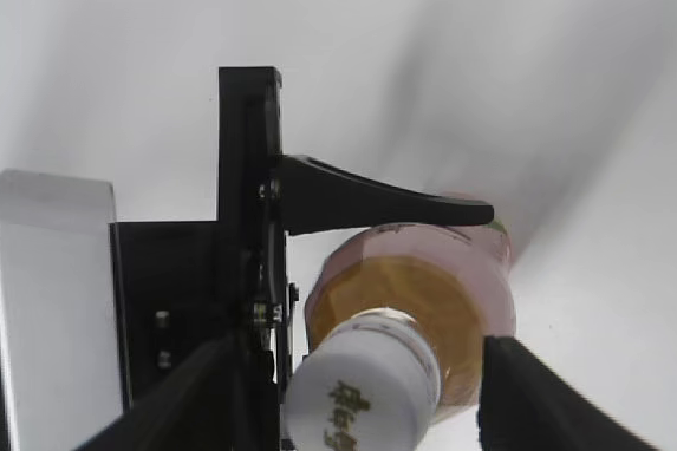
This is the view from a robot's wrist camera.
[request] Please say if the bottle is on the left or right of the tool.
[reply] right
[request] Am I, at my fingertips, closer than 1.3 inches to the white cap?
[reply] yes
